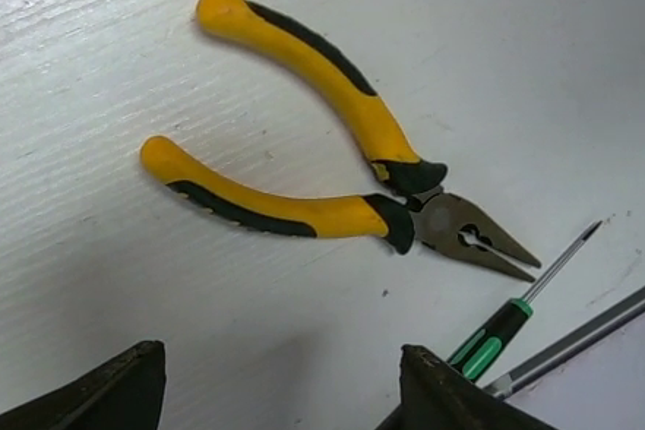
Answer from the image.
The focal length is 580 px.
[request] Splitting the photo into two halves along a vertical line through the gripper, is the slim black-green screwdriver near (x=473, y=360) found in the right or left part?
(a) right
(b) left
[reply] a
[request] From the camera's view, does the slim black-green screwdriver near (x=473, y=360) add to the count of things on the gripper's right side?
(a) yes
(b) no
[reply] a
